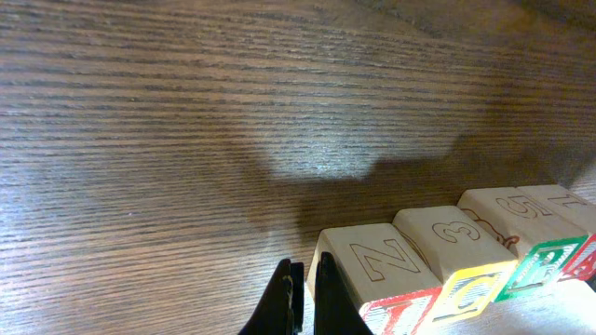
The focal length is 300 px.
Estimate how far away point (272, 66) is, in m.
0.072
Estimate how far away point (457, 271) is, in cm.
9.0
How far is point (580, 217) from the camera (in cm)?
11.3
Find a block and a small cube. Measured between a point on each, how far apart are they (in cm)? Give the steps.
Block: pixel (394, 287), depth ~ 8.7 cm
Small cube: pixel (472, 264), depth ~ 9.3 cm
Difference across the image ~ 2.7 cm
Depth difference = 9.3 - 8.7 = 0.6 cm
Straight-line distance = sqrt(difference across the image**2 + depth difference**2) = sqrt(2.7**2 + 0.6**2) = 2.8 cm
